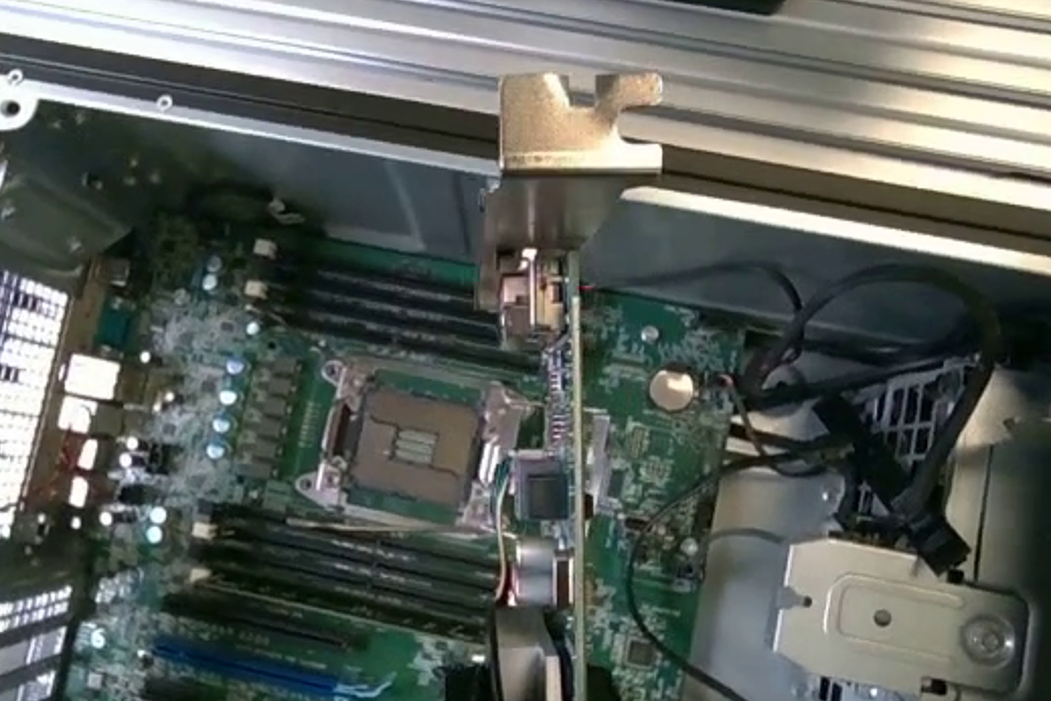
How much is the width of the silver bracket located at <871, 616> in centimetres? Digits only.
4.8

So how far is the silver bracket located at <871, 616> from the green motherboard located at <331, 414> in centimetres? Digits only.
23.9

Which lies at the greater depth: the silver bracket located at <871, 616> or the green motherboard?
green motherboard

How long is the silver bracket located at <871, 616> at its longest point in centimetres? Digits only.
8.3

